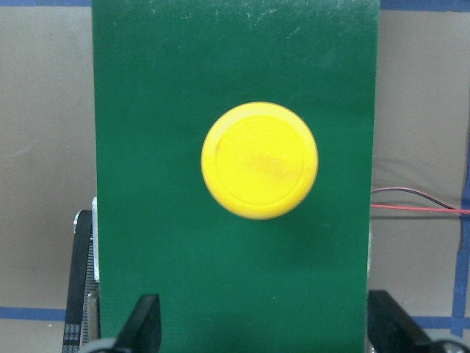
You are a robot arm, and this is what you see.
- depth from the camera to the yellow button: 5.4 inches.
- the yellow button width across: 1.9 inches.
